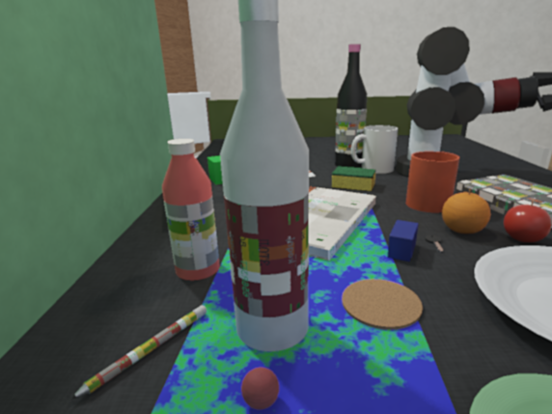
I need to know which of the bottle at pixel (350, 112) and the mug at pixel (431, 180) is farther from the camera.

bottle

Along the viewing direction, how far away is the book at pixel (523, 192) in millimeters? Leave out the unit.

648

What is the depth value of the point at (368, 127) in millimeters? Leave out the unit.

919

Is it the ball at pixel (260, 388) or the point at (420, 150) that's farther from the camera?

point at (420, 150)

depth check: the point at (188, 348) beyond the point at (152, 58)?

no

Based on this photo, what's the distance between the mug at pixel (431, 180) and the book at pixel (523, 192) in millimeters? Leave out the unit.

184

